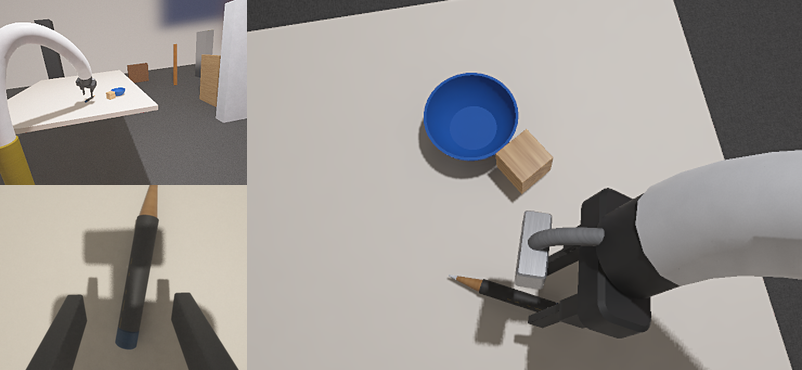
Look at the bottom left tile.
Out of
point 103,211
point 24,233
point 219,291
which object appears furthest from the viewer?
point 24,233

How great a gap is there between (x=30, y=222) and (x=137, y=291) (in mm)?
128

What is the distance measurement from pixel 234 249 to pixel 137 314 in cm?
7.6

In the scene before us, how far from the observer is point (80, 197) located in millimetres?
144

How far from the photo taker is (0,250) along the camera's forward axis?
171 millimetres

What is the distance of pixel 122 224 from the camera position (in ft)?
0.431

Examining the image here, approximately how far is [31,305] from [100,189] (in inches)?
4.80

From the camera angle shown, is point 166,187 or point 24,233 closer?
point 166,187

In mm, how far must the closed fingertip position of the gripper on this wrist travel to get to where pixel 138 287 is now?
28

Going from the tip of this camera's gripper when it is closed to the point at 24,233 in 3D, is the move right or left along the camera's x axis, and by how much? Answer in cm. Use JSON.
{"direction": "left", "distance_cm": 9.9}

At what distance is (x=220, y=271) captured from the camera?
109mm

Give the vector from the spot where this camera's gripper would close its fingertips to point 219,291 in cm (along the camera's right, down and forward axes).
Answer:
(6.1, -0.7, 2.4)

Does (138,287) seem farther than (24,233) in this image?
No

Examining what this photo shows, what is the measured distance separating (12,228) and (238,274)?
202 mm

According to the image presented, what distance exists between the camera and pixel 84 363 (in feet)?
0.449

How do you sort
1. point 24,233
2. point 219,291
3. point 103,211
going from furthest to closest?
point 24,233
point 103,211
point 219,291

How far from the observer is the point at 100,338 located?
0.437 ft

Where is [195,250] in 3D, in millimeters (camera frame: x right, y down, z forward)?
(50, -18, 114)

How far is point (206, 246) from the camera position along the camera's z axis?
0.368ft

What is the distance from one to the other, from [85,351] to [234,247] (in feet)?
0.441

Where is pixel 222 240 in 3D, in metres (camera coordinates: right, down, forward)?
(0.066, -0.025, 0.109)

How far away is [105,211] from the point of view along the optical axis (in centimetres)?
13.6

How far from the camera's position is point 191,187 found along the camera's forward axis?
117 mm

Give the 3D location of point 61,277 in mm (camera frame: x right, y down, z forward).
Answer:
(-55, 0, 147)

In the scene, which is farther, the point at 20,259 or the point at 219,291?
the point at 20,259

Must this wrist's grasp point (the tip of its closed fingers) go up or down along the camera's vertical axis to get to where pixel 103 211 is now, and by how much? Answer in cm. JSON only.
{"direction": "up", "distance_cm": 7.0}

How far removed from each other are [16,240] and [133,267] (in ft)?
0.421
